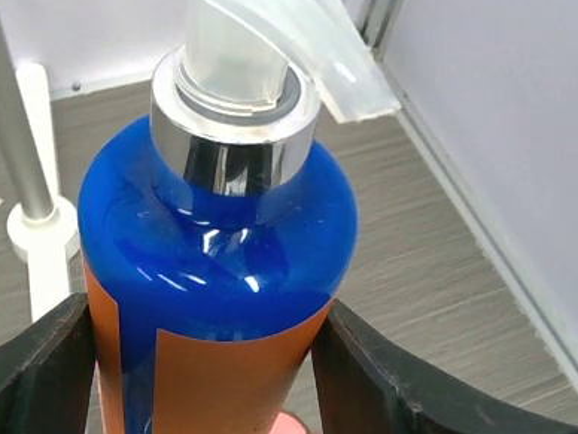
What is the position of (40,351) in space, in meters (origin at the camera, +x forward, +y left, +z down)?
(0.099, 0.044, 0.024)

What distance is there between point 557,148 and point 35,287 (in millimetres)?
436

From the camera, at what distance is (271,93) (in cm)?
9.1

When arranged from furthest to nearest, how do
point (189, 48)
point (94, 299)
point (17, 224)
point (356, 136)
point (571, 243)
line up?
point (356, 136) → point (571, 243) → point (17, 224) → point (94, 299) → point (189, 48)

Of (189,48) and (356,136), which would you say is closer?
(189,48)

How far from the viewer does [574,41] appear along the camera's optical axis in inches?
18.69

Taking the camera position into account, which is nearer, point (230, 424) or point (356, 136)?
point (230, 424)

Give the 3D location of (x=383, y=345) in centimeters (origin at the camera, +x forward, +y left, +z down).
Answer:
(11.0, -1.7, 2.4)

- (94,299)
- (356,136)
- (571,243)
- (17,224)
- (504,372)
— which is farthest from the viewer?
(356,136)

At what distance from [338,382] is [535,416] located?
0.045 metres

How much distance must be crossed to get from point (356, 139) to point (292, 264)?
49.8cm

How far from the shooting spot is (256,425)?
141mm

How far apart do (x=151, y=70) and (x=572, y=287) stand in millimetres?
450

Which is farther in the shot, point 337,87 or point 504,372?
point 504,372

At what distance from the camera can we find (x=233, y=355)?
10.7cm

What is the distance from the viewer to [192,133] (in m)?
0.088

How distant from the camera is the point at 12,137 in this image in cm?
35.5

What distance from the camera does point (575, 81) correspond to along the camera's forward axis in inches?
19.02

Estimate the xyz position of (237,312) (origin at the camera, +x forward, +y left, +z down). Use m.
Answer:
(0.100, 0.009, 0.016)

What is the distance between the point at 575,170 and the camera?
0.504 m

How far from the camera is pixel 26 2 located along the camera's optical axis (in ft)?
1.621
